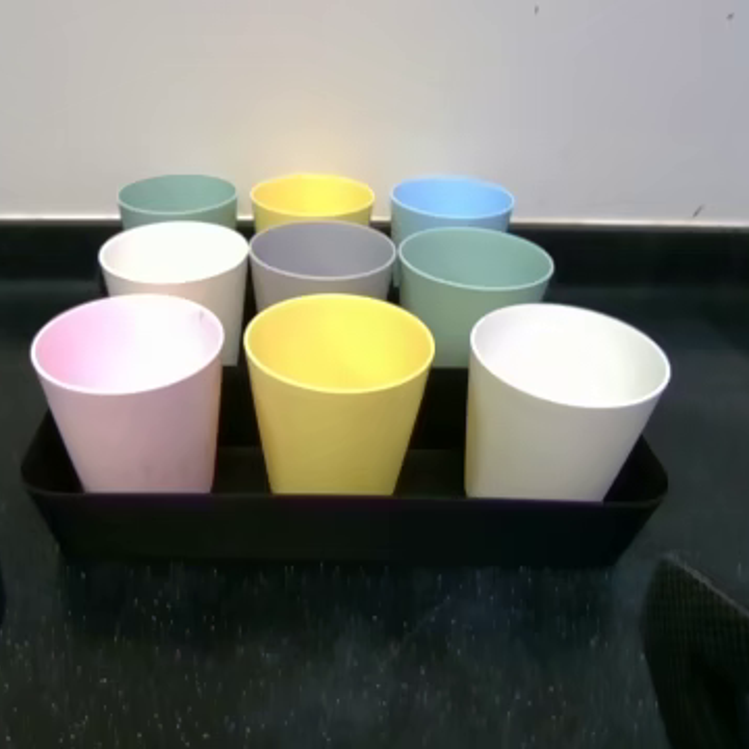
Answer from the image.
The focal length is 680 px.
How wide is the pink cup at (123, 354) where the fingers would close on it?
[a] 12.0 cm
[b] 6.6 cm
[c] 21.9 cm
b
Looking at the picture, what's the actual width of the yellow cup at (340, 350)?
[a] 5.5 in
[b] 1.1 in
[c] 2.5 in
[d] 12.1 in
c
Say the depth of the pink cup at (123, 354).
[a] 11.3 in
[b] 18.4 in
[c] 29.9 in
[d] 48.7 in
a
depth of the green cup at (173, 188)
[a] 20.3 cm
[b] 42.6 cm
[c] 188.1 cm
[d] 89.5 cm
b
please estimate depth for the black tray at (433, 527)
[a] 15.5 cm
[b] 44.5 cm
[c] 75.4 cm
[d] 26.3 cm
d
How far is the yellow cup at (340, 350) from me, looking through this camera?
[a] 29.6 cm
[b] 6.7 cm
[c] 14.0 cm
a
